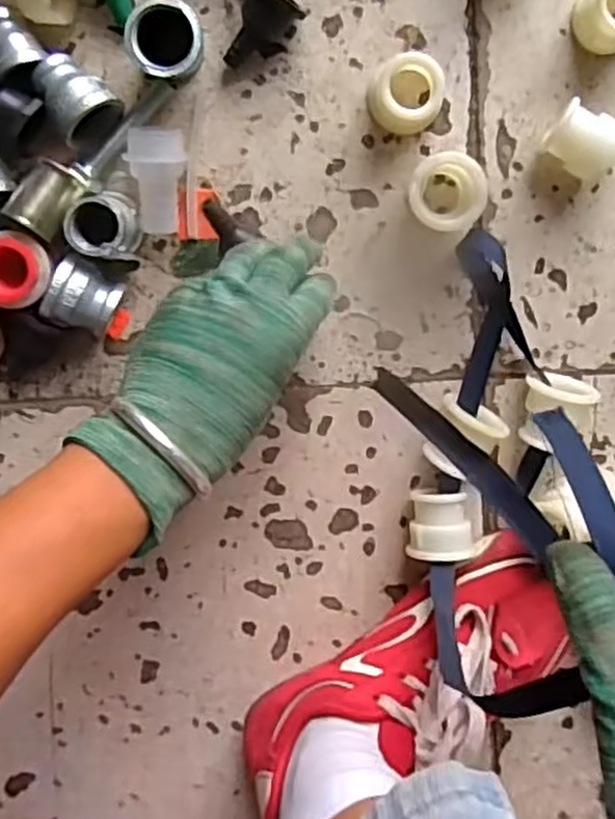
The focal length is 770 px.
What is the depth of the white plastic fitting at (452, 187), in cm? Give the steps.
Edge pixels: (448, 150), (448, 233)
Actual span ≈ 4.8 cm
Apparent span = 233 - 150 = 83 px
Depth = focal length · actual span / apparent span = 770 · 4.8 / 83 = 44.5 cm
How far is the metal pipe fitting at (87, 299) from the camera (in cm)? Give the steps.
Edge pixels: (51, 276), (121, 306)
Actual span ≈ 4.5 cm
Apparent span = √((121 - 51)² + (306 - 276)²) = 76 px
Depth = focal length · actual span / apparent span = 770 · 4.5 / 76 = 45.6 cm
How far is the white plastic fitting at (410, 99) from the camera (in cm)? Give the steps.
Edge pixels: (406, 51), (406, 137)
Actual span ≈ 4.8 cm
Apparent span = 137 - 51 = 86 px
Depth = focal length · actual span / apparent span = 770 · 4.8 / 86 = 43.0 cm
